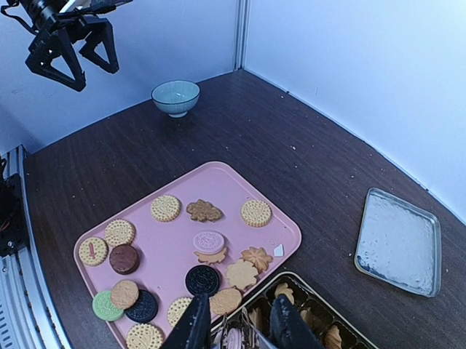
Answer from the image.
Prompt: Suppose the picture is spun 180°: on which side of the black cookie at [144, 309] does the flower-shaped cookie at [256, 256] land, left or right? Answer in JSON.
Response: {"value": "left"}

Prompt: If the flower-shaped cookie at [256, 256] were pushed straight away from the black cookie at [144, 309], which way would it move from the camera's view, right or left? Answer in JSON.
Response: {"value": "right"}

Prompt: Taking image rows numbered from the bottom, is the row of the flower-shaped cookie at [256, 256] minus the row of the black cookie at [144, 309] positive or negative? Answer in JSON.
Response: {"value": "positive"}

